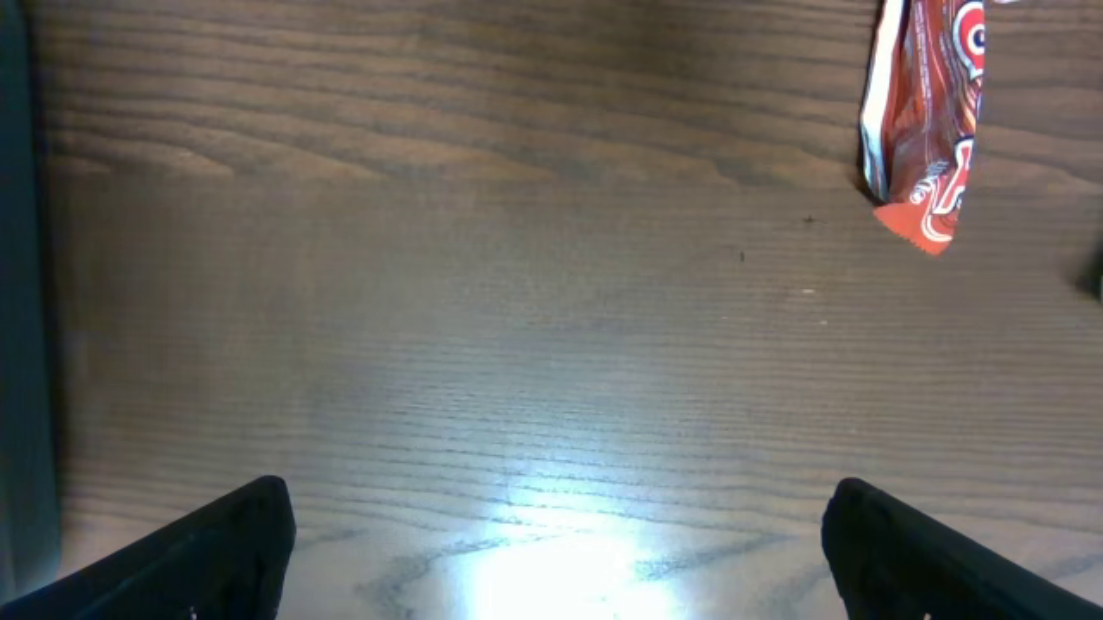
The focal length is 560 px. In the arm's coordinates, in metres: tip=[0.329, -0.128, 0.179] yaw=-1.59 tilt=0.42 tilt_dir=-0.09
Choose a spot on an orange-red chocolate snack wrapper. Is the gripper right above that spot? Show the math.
Orange-red chocolate snack wrapper: pixel (921, 105)
Where the gripper would land: (542, 365)
Offset right in the picture ~ 0.184 m
Offset up in the picture ~ 0.131 m
Picture right, in the arm's axes = (cos(yaw), sin(yaw)) = (cos(-1.59), sin(-1.59)) = (-0.019, -1.000)
Picture up, in the arm's axes = (-sin(yaw), cos(yaw)) = (1.000, -0.019)
Move = offset right * picture right + offset up * picture up = 0.184 * (-0.019, -1.000) + 0.131 * (1.000, -0.019) = (0.128, -0.186) m
New position = tip + move = (0.329, -0.128) + (0.128, -0.186) = (0.457, -0.314) m
Length of the move = sqrt(0.128**2 + (-0.186)**2) = 0.226 m
Lined up (within 0.02 m)? 0.226 >= 0.02, so no
